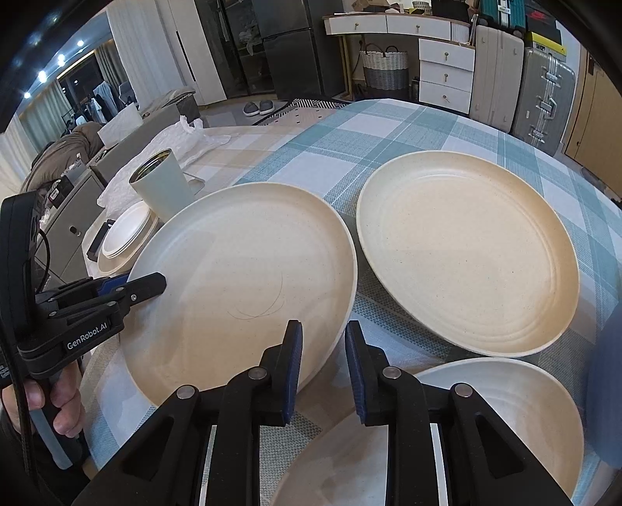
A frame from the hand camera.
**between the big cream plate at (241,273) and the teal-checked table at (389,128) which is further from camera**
the teal-checked table

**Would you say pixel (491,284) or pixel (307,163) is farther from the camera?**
pixel (307,163)

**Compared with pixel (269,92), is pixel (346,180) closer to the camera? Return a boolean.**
true

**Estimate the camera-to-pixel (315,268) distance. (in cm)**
17 cm

